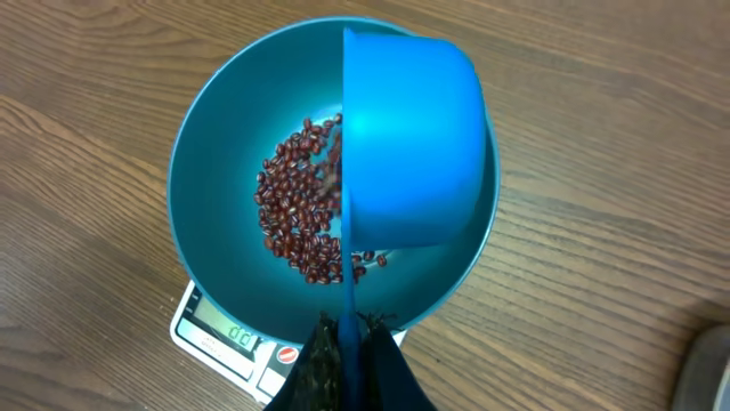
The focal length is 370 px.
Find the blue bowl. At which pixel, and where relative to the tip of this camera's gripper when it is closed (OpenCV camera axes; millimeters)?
(211, 136), offset (-87, -74, 119)

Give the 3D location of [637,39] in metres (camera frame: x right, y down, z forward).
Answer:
(0.207, -0.123, 0.275)

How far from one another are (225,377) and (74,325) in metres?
0.137

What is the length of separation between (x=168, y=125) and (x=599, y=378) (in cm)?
37.9

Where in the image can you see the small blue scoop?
(416,148)

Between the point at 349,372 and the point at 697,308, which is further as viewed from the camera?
the point at 697,308

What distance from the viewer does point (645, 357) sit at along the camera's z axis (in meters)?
0.237

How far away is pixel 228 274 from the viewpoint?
0.658 ft

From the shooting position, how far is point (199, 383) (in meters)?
0.275

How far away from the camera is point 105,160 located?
0.321 m

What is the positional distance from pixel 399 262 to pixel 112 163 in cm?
26.7

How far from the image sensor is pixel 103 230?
30.9 centimetres

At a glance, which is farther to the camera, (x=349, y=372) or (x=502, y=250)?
(x=502, y=250)

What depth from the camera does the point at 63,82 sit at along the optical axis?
34.3 centimetres

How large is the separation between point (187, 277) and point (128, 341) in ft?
0.223

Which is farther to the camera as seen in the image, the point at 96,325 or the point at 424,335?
the point at 96,325

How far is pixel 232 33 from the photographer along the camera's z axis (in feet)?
1.075

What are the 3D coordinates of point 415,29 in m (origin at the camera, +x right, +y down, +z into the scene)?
(0.045, -0.143, 0.302)

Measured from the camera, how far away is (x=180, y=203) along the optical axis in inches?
7.73
